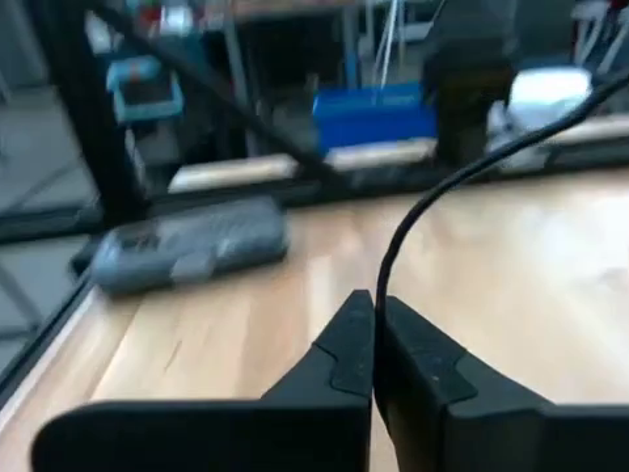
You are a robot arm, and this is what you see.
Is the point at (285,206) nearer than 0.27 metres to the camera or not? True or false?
false

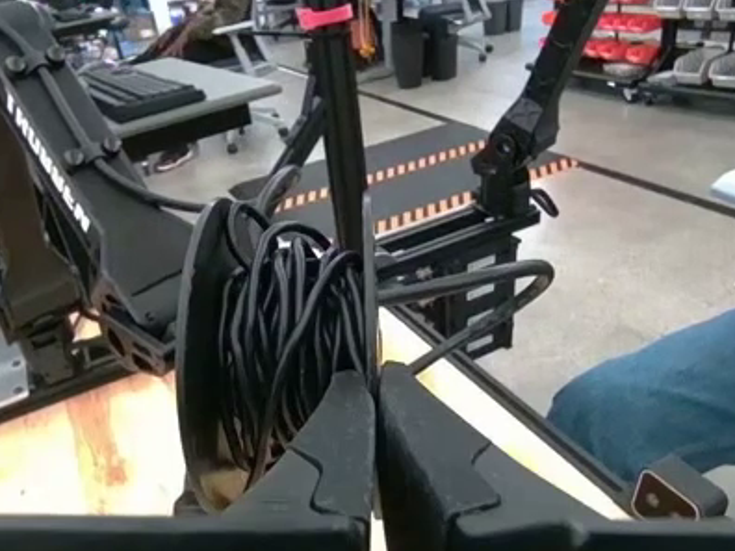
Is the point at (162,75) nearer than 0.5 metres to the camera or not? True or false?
false

